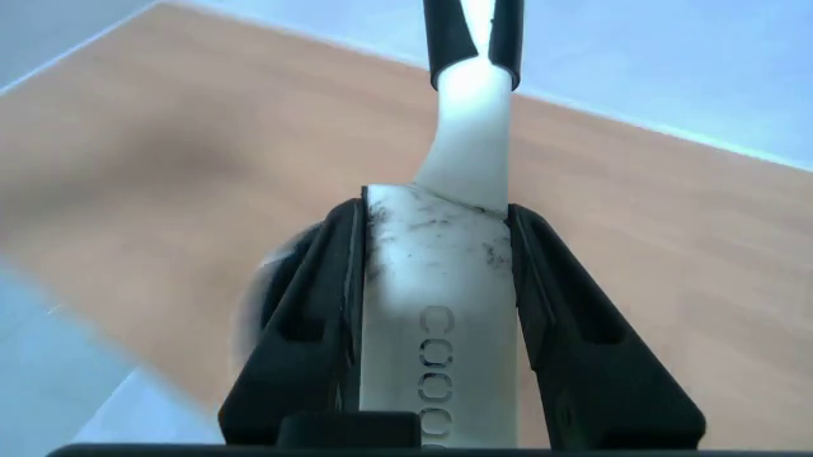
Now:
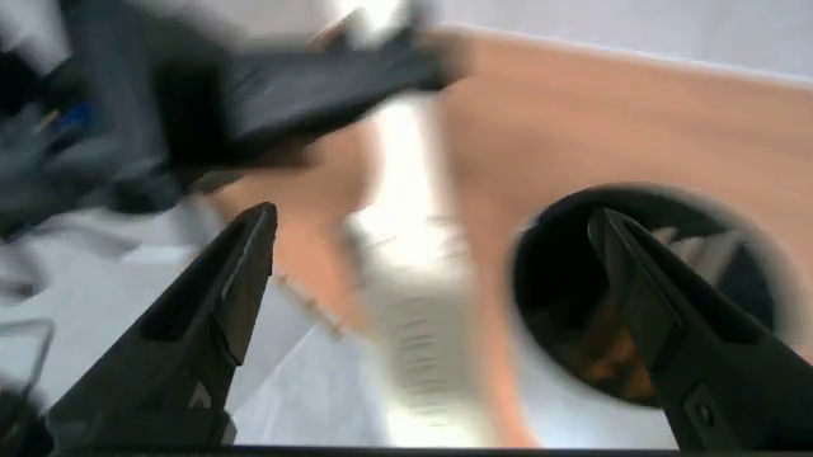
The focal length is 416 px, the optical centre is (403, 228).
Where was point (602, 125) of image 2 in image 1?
[424, 138]
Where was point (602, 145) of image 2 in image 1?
[422, 158]
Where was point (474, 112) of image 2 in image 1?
[305, 118]
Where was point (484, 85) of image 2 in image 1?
[318, 91]
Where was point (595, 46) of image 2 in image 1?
[422, 60]
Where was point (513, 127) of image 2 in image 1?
[342, 136]
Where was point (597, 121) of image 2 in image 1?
[420, 134]
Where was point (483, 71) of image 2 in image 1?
[318, 76]
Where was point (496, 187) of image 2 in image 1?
[319, 198]
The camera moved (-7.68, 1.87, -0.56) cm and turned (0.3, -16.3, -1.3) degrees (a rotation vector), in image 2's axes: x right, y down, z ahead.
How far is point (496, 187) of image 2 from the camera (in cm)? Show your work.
Same point in image 1: (319, 198)
Lens distortion: small
Corrected for the turn = (319, 198) rotated by (-0.3, 16.3, 1.3) degrees = (439, 200)
Parallax in x = 439 - 496 = -57 px
Pixels from centre = 439 - 403 = 36 px
Depth = (focal length * move right - pixels from centre * move ahead) / parallax = (416 * (-7.68) - 36 * (-0.56)) / (-57) = (-3194.88 - (-20.16)) / (-57) = -3174.72 / (-57) = 55.7 cm
